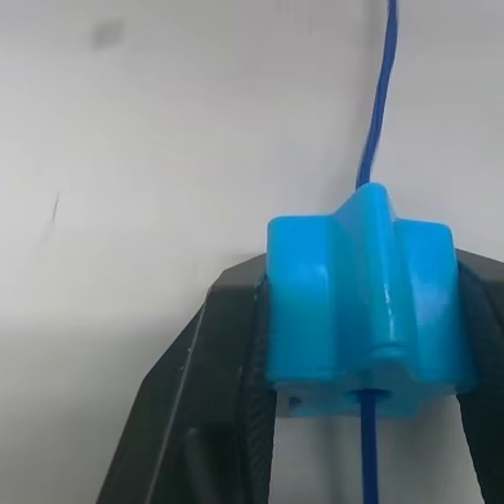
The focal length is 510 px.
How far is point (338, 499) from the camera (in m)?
0.09
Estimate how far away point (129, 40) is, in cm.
12.7
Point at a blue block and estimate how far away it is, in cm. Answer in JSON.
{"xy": [364, 311], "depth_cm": 7.1}
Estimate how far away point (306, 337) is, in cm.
7.6
